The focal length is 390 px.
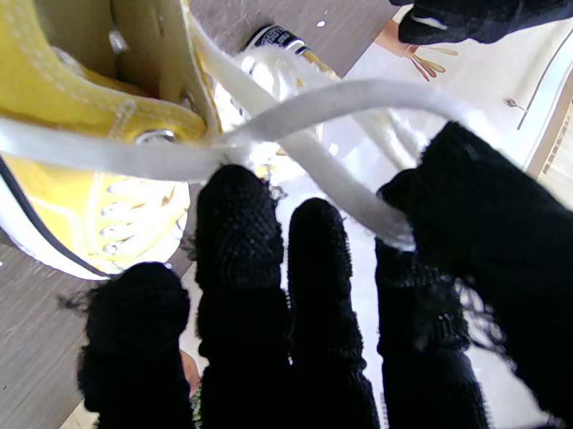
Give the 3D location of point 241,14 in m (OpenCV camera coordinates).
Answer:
(-0.028, -0.124, 0.248)

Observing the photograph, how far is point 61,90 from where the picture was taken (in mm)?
87

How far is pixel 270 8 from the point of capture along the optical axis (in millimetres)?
277

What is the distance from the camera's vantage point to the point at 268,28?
283 mm

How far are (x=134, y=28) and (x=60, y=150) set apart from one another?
0.185 ft

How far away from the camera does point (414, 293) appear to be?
0.110m

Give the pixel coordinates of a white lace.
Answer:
(305, 154)

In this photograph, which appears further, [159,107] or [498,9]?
[498,9]

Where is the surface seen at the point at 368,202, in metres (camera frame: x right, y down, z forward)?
(0.022, -0.003, 0.105)

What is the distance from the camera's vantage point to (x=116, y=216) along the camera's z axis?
165 mm

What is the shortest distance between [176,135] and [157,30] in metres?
0.038

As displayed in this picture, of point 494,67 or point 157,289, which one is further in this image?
point 494,67

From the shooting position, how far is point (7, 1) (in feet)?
0.230

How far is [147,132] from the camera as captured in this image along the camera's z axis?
0.106m

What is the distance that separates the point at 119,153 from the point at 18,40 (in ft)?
0.111

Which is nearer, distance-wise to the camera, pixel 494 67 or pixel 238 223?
pixel 238 223

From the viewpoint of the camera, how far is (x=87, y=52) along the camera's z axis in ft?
0.452

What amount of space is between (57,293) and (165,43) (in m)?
0.219
